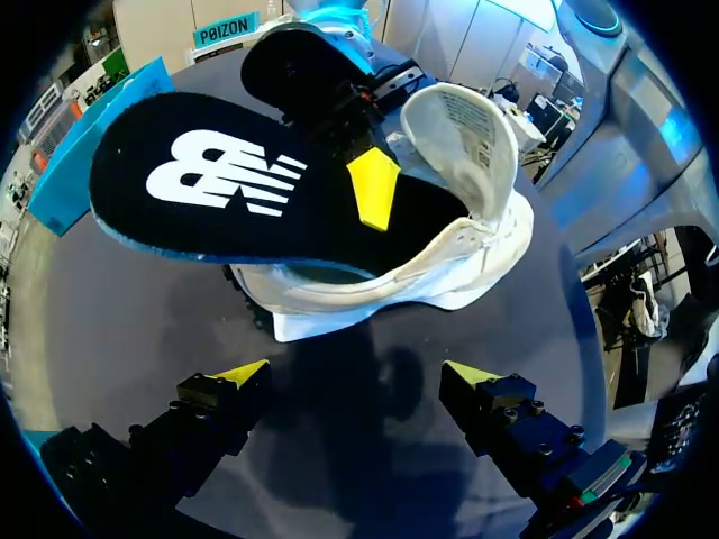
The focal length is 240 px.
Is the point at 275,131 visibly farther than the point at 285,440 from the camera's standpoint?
No

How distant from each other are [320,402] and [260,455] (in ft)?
0.26

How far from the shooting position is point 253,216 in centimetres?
6.8

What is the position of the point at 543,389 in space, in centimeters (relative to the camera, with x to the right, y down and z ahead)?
(21.5, 13.2, 18.8)

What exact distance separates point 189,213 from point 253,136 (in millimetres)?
35

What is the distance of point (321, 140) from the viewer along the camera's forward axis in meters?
0.15

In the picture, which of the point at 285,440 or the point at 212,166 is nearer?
the point at 212,166

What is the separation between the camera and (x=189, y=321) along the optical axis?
0.598 feet

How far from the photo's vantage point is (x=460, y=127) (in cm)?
10.7

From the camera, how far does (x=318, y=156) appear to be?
9.2cm

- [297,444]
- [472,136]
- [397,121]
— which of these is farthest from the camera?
[397,121]

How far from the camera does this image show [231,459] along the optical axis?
0.14 m

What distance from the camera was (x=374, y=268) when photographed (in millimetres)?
118

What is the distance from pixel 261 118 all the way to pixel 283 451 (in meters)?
0.23

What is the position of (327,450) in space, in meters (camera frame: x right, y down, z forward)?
(-0.025, 0.148, 0.159)

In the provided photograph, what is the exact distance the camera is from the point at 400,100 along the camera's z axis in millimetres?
133

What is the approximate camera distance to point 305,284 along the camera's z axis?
118mm

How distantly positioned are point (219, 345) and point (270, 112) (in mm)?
342

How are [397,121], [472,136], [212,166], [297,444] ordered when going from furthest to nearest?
[397,121], [297,444], [472,136], [212,166]

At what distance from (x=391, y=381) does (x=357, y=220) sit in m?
0.14

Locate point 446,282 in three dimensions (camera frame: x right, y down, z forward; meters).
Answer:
(0.065, 0.005, 0.166)

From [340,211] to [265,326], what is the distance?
0.14 metres

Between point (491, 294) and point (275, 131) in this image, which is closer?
point (275, 131)
